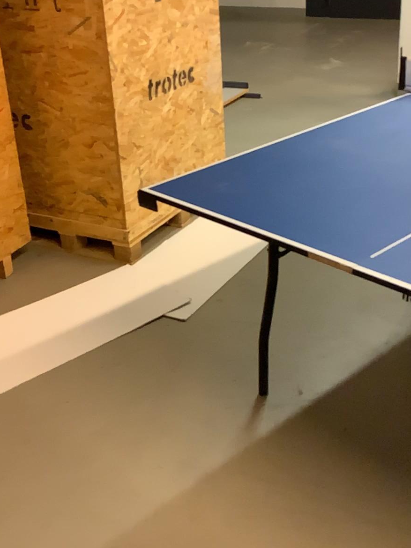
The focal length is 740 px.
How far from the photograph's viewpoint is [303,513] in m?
2.00

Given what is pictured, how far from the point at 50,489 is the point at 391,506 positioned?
921 mm

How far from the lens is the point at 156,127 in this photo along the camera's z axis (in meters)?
3.37

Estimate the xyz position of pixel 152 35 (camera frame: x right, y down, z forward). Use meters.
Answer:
(-0.23, -1.05, 3.19)

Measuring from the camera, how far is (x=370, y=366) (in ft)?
8.40

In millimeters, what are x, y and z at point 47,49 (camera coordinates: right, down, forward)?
(-675, -952, 3085)

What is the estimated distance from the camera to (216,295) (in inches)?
120

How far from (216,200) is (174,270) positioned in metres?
1.26

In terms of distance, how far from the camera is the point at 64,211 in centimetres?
342

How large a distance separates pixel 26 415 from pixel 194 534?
2.47ft

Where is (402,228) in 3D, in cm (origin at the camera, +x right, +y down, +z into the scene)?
(46, -11, 174)

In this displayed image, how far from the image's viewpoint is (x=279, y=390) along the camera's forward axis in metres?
2.46

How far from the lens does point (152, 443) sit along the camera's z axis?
2.28m

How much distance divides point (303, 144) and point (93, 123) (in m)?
1.15

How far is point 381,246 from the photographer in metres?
1.67

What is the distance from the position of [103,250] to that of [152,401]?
3.91 ft

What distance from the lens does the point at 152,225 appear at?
11.5 ft
